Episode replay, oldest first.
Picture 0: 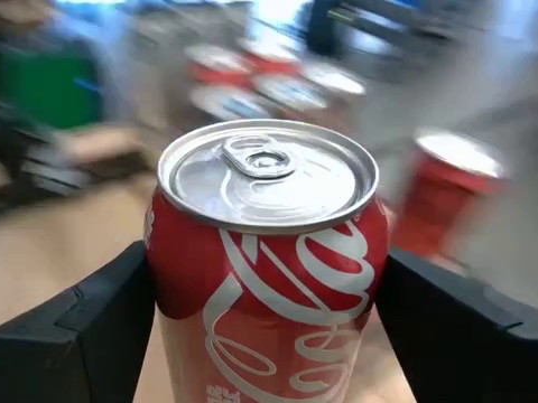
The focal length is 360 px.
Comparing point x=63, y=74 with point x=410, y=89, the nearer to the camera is point x=63, y=74.
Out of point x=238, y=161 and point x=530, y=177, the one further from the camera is point x=530, y=177.
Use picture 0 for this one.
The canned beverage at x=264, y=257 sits 77 mm from the camera.
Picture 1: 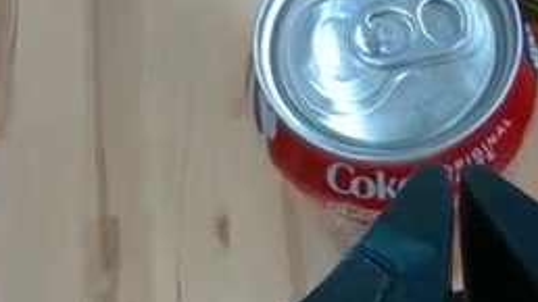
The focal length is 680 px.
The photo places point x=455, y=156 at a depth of 127 mm.
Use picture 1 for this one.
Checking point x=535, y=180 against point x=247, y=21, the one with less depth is point x=535, y=180.
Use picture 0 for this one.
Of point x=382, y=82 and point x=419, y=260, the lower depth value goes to point x=419, y=260.
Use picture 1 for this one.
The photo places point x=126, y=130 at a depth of 448 mm.
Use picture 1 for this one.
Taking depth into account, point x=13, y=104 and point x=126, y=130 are 80 mm apart.
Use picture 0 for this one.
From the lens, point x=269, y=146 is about 101 mm away.
